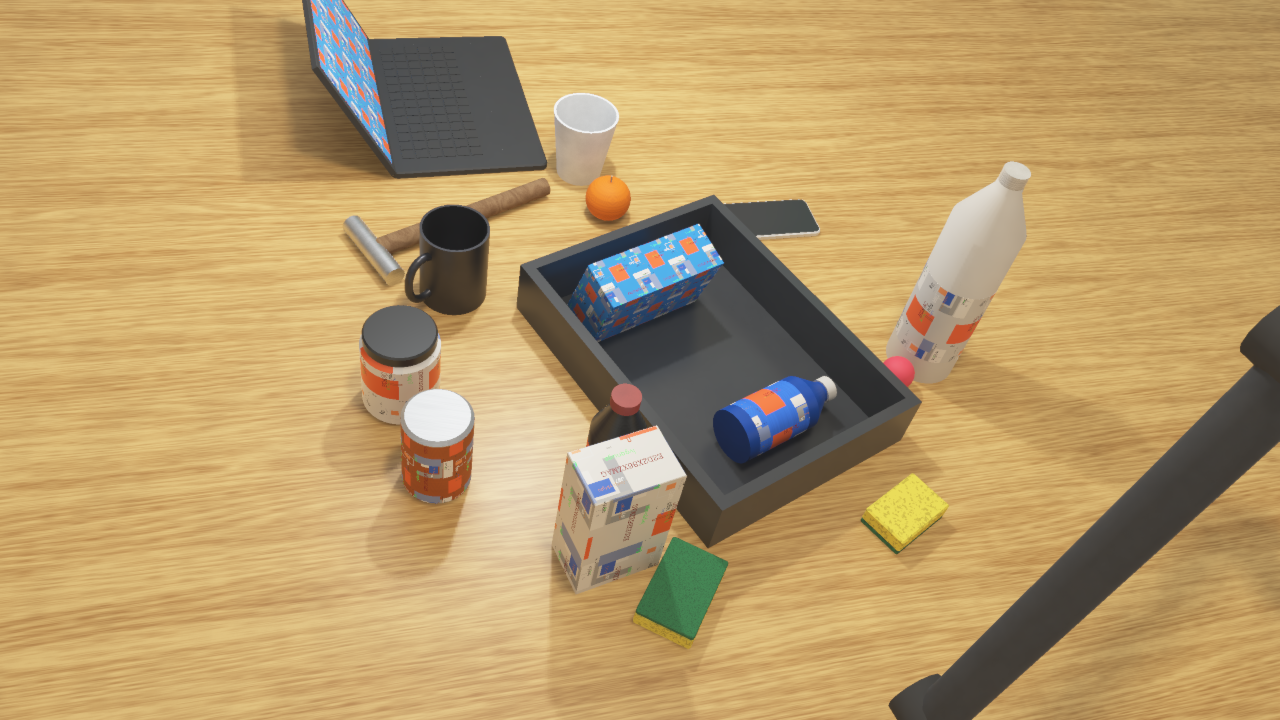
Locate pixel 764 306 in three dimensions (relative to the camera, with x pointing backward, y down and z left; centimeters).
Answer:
(-140.6, -7.0, -16.3)

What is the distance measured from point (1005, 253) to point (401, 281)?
0.722 meters

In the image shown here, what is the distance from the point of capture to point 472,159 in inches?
59.10

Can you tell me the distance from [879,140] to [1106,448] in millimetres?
615

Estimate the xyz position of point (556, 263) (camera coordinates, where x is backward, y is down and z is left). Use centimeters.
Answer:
(-130.8, -11.7, 10.2)

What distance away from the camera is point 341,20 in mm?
1524

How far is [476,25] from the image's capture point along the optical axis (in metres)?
1.738

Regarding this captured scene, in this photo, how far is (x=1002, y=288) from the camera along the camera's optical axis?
1512 millimetres

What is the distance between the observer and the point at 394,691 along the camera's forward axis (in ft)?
3.296

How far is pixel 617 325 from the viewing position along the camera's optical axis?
130.7 centimetres

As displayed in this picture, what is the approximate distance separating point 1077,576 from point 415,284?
34.14 inches

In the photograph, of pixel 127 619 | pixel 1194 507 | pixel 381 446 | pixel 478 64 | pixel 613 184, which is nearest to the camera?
pixel 1194 507

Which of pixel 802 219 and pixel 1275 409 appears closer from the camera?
pixel 1275 409

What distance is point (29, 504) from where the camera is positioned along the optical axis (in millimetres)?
1072

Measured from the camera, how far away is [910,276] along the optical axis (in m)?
1.499

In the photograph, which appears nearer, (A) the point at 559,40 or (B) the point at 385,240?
(B) the point at 385,240

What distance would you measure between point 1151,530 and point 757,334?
27.74 inches
